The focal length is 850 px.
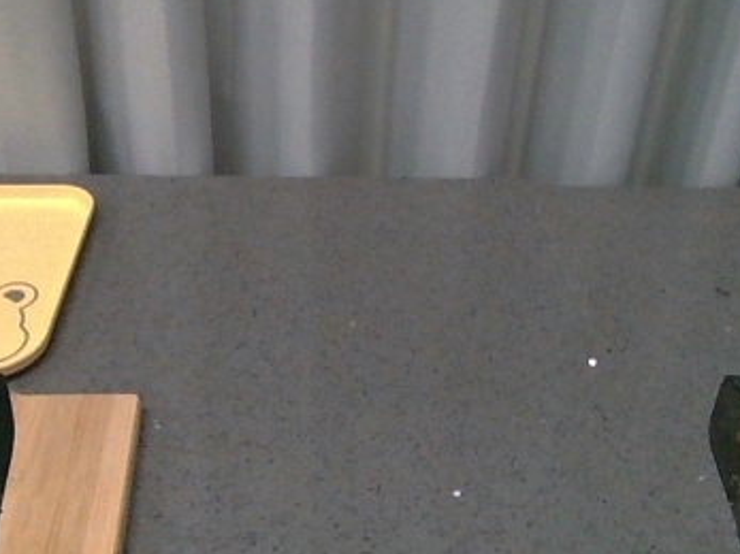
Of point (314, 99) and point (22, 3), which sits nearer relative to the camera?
point (22, 3)

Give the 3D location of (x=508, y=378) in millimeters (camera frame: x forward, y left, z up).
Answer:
(538, -83, -61)

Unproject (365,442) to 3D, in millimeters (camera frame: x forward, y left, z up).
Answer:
(486, 4, -91)

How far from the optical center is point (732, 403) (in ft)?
0.340

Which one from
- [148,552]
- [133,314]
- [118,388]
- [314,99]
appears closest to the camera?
[148,552]

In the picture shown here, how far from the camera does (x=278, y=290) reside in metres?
0.601

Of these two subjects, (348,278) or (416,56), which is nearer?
(348,278)

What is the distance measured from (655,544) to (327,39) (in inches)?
17.55

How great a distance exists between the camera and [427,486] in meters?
0.463

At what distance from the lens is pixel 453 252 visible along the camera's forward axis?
0.657m

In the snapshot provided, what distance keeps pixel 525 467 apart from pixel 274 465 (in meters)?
0.136

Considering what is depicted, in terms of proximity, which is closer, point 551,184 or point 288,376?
point 288,376

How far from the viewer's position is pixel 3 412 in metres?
0.095

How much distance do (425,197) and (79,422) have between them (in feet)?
1.208

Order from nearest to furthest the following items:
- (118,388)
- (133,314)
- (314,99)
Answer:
(118,388), (133,314), (314,99)

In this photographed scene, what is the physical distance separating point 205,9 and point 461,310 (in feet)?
1.087

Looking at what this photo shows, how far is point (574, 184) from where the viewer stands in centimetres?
78.8

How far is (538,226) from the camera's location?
2.276 ft

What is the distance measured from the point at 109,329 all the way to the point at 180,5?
27.9 cm

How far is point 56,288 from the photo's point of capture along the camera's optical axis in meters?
0.581

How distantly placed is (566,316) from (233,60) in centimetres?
35.4

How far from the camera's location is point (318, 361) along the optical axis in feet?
1.777

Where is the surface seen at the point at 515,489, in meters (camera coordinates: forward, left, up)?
(0.467, -0.075, -0.110)
